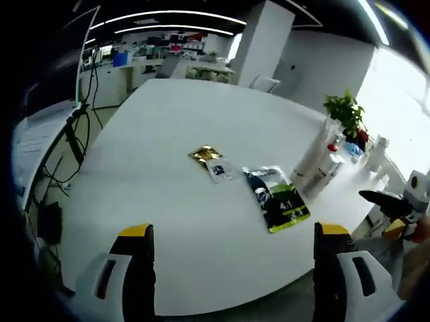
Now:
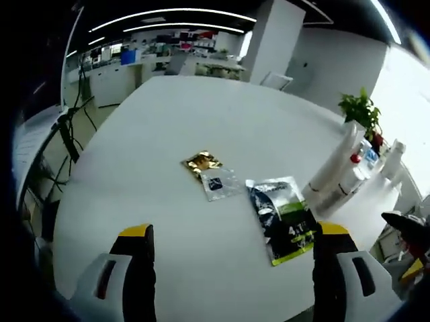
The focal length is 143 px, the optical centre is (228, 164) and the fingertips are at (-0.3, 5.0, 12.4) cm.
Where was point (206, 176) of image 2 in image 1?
[210, 164]
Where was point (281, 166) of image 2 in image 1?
[270, 157]
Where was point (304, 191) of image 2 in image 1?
[290, 176]
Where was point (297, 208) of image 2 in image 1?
[286, 189]
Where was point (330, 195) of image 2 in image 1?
[312, 178]
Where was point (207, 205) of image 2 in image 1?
[212, 187]
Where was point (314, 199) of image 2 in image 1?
[300, 182]
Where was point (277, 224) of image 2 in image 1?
[270, 200]
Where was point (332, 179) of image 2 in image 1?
[313, 165]
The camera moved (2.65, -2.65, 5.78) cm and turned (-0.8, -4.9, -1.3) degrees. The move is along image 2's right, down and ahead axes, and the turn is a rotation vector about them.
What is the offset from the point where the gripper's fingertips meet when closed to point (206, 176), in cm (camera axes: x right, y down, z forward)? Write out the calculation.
Match in image 1: (210, 164)
Lens distortion: small
Without the rotation = (210, 164) rotated by (0.8, 4.9, 1.3) degrees = (222, 162)
Disparity in x = 222 - 206 = 16 px
Pixels from centre = 222 - 228 = -6 px
Depth = (focal length * move right - pixels from centre * move ahead) / disparity = (143 * 2.65 - (-6) * 5.78) / 16 = (378.95 - (-34.68)) / 16 = 413.63 / 16 = 25.9 cm
Right of the camera ~ -4.2 cm
Down from the camera ~ 2.2 cm
From the fingertips = (right, down, depth) - fingertips = (-4.2, 2.2, 25.9) - (-0.3, 5.0, 12.4) = (-3.9, -2.8, 13.5) cm
Is that point where the fingertips would close? no
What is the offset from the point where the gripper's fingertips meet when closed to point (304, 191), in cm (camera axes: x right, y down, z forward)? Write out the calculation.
Match in image 1: (290, 176)
Lens distortion: too large to triangulate
Estimated depth ~ 26.5 cm
Right of the camera ~ 15.7 cm
Down from the camera ~ 5.6 cm
From the fingertips = (right, down, depth) - fingertips = (15.7, 5.6, 26.5) - (-0.3, 5.0, 12.4) = (16.0, 0.6, 14.1) cm
Is that point where the fingertips would close? no
